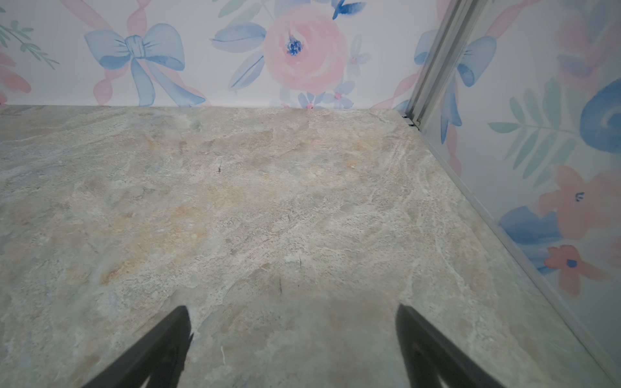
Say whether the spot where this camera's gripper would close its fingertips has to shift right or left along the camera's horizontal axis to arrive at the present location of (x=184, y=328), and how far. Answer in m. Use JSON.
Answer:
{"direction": "left", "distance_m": 0.043}

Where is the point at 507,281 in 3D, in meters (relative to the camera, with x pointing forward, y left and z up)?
(0.201, -0.198, -0.076)

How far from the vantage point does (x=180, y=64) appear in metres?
0.366

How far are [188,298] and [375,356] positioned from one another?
150 millimetres

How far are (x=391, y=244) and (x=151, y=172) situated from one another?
0.945 ft

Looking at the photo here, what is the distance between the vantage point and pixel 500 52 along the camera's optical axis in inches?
11.70

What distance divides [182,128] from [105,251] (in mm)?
198

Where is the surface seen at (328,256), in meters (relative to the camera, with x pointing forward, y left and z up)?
(0.208, -0.032, -0.056)

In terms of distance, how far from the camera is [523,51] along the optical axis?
27.1 centimetres

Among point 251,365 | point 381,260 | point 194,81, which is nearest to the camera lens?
point 251,365

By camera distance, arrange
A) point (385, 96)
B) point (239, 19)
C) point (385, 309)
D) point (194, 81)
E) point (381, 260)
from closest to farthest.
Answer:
point (385, 309)
point (381, 260)
point (239, 19)
point (194, 81)
point (385, 96)

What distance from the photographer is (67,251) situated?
19.7cm

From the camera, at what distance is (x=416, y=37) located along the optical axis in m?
0.368

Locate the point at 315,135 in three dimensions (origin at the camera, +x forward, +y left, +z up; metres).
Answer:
(0.342, -0.033, 0.086)

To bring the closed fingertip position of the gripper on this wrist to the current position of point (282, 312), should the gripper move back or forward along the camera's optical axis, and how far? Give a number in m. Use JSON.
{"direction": "forward", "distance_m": 0.079}

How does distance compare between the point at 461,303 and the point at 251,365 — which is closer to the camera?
the point at 251,365

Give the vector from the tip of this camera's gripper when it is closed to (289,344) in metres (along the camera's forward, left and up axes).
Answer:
(0.065, 0.002, -0.054)

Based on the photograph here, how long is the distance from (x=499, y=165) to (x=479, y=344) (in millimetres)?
246

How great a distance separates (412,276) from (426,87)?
35.1 centimetres

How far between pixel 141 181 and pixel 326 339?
0.255 m

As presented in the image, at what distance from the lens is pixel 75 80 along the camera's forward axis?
0.366 meters

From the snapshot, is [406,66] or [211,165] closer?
[211,165]

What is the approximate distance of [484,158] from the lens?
0.322 meters

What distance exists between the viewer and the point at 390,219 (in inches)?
9.47

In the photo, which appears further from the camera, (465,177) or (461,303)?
(465,177)

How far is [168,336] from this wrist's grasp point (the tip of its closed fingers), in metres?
0.047

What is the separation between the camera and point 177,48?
0.350m
